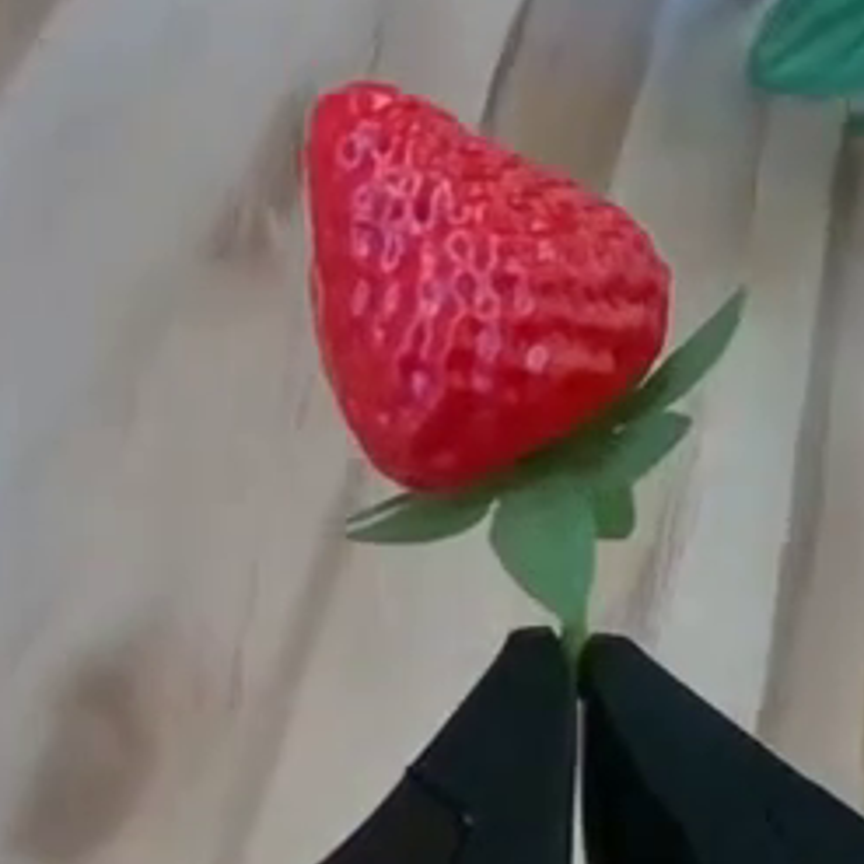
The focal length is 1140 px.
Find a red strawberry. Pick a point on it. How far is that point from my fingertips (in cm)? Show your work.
Where the fingertips would meet: pixel (570, 708), depth ~ 11.0 cm
Red strawberry: pixel (484, 274), depth ~ 9.6 cm
Ahead = object depth - fingertip depth = 9.6 - 11.0 = -1.4 cm
Right of the fingertips ~ -0.9 cm
Down from the fingertips ~ -3.9 cm
Straight-line distance = sqrt(ahead**2 + right**2 + down**2) = sqrt((-1.4)**2 + (-0.9)**2 + (-3.9)**2) = 4.2 cm
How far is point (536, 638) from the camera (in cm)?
10.4
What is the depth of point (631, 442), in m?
0.104
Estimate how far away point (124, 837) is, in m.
0.184
